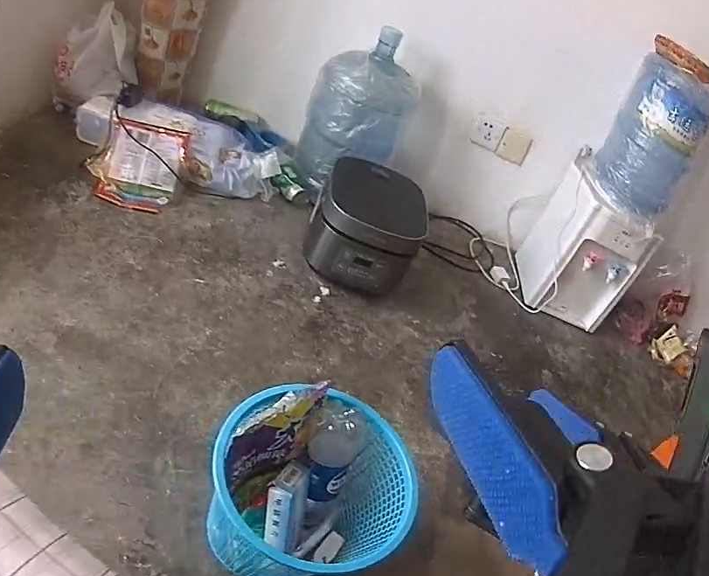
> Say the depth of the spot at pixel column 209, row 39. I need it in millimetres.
The depth is 1454 millimetres.
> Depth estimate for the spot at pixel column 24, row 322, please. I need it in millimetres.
Depth: 793 millimetres.
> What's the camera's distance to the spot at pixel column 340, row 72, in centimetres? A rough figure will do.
It's about 125 centimetres away.
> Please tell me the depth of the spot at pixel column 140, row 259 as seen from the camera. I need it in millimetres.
I'd say 1021 millimetres.
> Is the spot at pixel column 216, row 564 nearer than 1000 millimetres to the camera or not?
Yes.
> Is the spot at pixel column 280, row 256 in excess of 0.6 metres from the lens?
Yes.
